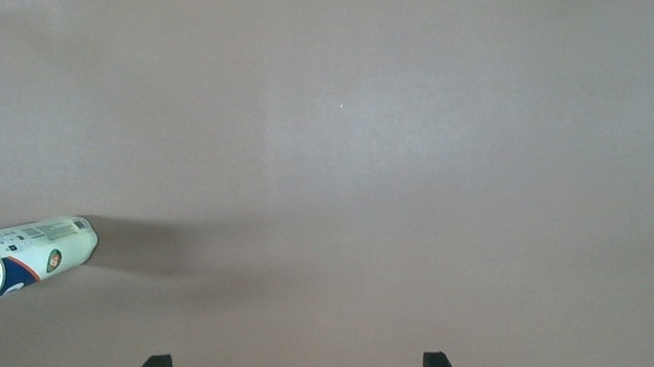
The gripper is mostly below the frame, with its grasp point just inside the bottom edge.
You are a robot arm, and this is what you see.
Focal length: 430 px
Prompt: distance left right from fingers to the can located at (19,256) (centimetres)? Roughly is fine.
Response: 31 left

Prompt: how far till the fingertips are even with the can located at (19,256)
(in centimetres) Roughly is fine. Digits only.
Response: 28

